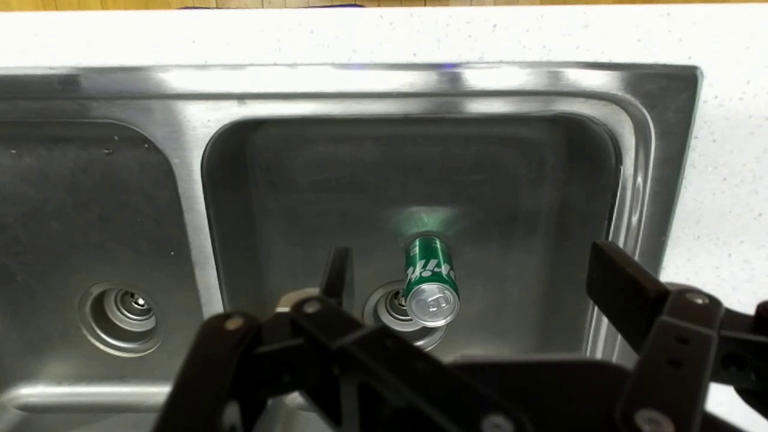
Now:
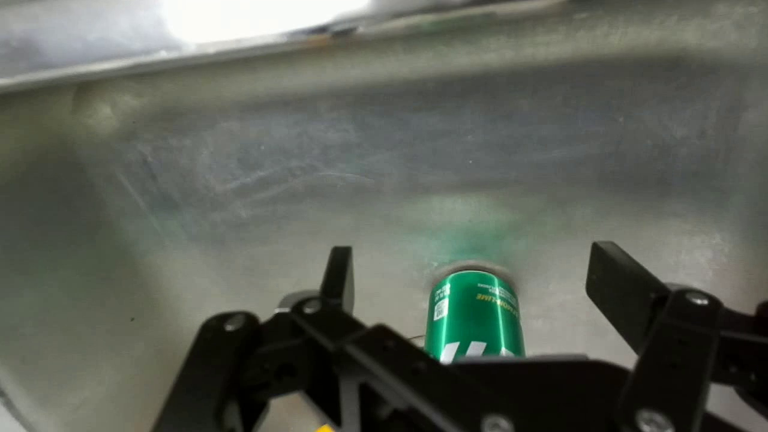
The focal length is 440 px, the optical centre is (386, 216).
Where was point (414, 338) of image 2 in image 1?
[390, 276]
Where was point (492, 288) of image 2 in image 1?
[436, 239]
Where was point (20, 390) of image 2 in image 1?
[214, 260]
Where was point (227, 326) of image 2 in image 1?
on the gripper
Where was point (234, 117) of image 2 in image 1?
[321, 144]
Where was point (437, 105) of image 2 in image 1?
[418, 149]
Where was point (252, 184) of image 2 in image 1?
[320, 179]
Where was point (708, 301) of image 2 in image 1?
on the gripper
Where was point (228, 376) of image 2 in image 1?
on the gripper
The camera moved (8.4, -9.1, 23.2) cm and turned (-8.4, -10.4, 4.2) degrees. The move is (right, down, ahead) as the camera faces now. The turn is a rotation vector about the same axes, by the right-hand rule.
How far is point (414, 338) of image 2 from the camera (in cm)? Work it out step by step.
Match in image 1: (390, 276)
Lens distortion: small
Corrected for the turn = (390, 276) rotated by (8.4, 10.4, -4.2) degrees = (473, 208)
Shift in y = 208 − 338 = -130 px
Pixels from centre = 208 − 216 = -8 px
Depth = (focal length × move down − pixels from centre × move ahead) / shift = (440 × (-9.1) − (-8) × 23.2) / (-130) = (-4004 − (-185.6)) / (-130) = -3818.4 / (-130) = 29.4 cm
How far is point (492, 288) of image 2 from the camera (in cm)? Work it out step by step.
Match in image 1: (436, 239)
Lens distortion: small
Corrected for the turn = (436, 239) rotated by (8.4, 10.4, -4.2) degrees = (519, 167)
Shift in y = 167 − 288 = -121 px
Pixels from centre = 167 − 216 = -49 px
Depth = (focal length × move down − pixels from centre × move ahead) / shift = (440 × (-9.1) − (-49) × 23.2) / (-121) = (-4004 − (-1136.8)) / (-121) = -2867.2 / (-121) = 23.7 cm
